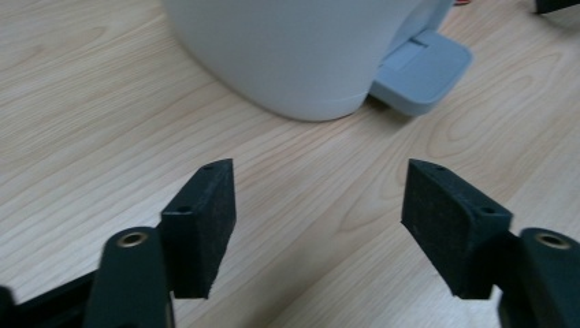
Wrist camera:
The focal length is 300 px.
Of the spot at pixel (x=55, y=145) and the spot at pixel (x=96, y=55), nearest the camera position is the spot at pixel (x=55, y=145).
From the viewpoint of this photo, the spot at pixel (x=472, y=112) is 202 millimeters away.
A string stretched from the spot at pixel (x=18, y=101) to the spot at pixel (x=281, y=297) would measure 194 millimeters.
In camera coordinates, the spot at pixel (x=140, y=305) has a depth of 50 millimeters.
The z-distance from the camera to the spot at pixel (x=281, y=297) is 133 millimeters.
